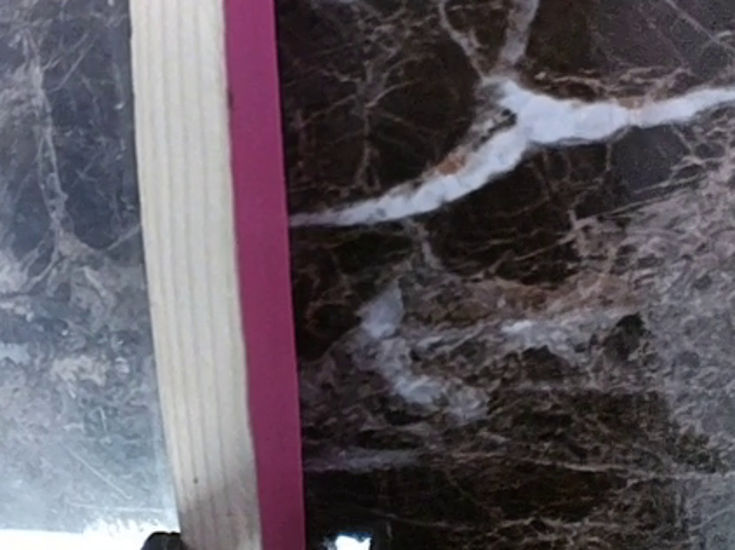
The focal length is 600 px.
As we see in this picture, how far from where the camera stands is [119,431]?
10.8 cm

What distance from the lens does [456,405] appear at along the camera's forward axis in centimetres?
9.3

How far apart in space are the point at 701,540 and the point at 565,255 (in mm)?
57

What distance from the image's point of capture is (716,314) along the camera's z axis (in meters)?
0.081

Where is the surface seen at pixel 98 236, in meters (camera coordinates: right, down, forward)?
(-0.049, -0.007, 0.102)

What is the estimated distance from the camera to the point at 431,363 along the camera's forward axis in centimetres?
9.2

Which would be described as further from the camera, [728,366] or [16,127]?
[16,127]

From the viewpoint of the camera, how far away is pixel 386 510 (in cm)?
9.8

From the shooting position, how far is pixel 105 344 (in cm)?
10.5

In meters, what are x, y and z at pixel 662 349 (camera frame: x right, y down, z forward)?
(0.046, 0.011, 0.084)

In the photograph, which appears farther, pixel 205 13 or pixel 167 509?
pixel 167 509

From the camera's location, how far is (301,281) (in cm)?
9.4

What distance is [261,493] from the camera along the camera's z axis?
3.43 inches

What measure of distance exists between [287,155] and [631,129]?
5.3 cm

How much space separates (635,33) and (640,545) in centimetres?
8.2

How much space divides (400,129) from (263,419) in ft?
0.157

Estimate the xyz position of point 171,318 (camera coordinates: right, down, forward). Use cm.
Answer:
(-3.0, 0.7, 8.7)

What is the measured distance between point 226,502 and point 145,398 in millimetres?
29

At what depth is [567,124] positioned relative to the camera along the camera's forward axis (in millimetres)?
82

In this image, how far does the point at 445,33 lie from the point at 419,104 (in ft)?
0.038

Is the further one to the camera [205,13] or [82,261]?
[82,261]
